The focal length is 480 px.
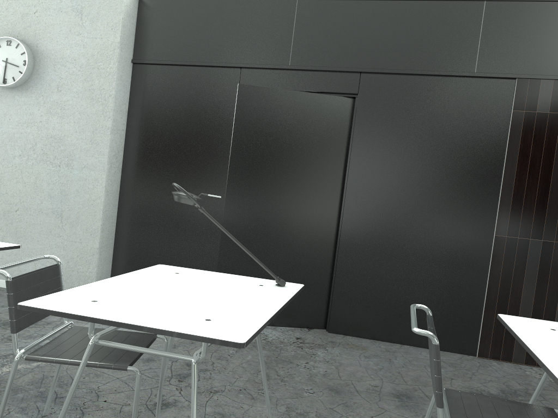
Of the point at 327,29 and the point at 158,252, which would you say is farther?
the point at 158,252

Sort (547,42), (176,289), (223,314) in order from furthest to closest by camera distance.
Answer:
(547,42), (176,289), (223,314)

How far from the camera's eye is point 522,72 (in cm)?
335

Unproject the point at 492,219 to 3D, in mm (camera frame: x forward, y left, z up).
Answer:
(3407, -1508, -71)

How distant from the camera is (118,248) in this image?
4.08 metres

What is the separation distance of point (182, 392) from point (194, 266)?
158cm

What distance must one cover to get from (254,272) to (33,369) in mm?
1622

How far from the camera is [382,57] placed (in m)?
3.57

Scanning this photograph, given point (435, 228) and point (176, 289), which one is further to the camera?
point (435, 228)

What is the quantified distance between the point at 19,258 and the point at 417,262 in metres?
3.23

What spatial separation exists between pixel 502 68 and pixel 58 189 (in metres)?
3.51

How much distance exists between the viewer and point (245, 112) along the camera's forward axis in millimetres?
3596

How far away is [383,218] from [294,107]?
1.07 m

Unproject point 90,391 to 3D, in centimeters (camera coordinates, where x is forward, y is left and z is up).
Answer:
(235, 91, -89)

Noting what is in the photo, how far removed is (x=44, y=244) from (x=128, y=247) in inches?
26.6

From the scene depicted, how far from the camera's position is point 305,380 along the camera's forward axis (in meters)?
2.74

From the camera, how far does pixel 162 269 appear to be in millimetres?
2145

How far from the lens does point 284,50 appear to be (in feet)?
12.3

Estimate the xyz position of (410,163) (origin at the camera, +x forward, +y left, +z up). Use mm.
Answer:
(3531, -958, 333)

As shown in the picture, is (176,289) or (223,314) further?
(176,289)

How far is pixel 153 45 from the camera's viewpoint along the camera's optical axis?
399 centimetres

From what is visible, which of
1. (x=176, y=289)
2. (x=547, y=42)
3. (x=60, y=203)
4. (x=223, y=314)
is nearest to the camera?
(x=223, y=314)

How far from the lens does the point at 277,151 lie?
363 centimetres
